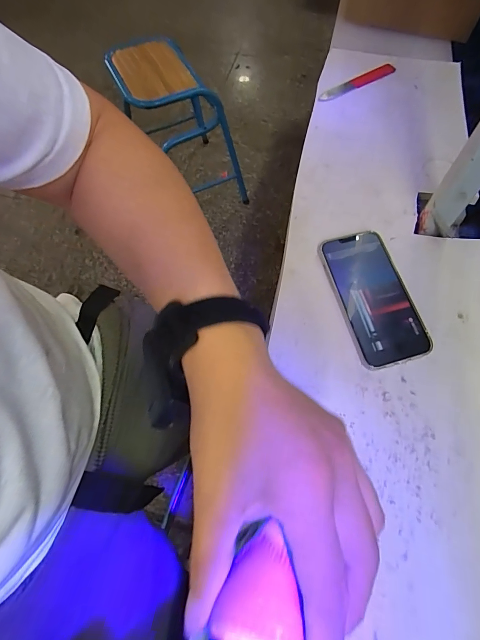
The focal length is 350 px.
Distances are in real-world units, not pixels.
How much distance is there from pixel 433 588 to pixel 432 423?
0.128 m

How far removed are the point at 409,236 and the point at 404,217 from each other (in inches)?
1.12

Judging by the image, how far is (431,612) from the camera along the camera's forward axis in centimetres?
30.6

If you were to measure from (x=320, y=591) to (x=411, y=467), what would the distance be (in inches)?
8.44

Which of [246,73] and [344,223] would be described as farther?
[246,73]

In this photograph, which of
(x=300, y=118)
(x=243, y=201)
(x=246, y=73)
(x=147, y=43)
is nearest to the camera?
(x=147, y=43)

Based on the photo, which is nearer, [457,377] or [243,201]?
[457,377]

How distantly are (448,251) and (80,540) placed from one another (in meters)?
0.592

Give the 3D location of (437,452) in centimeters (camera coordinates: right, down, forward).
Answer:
(19.4, 12.3, 33.9)

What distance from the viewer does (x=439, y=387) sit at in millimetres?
362

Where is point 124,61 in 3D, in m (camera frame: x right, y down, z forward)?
(-0.342, -0.788, 0.985)

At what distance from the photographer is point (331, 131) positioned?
497 millimetres

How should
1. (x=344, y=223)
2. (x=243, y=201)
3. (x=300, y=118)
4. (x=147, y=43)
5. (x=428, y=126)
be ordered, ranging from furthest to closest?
(x=300, y=118) → (x=243, y=201) → (x=147, y=43) → (x=428, y=126) → (x=344, y=223)

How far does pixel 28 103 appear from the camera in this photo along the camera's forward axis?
0.217m

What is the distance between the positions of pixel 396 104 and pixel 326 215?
273 mm

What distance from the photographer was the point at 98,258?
4.221 feet

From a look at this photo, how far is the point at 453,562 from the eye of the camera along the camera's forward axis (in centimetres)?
31.4

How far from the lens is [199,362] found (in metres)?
0.221

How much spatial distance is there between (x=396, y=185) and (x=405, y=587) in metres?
0.437

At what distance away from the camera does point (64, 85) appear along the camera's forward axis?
23.9 cm

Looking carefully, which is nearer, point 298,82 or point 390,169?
point 390,169

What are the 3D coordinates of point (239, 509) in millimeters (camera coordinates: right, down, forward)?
(2, 91, 191)

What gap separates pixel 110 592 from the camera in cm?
48.2
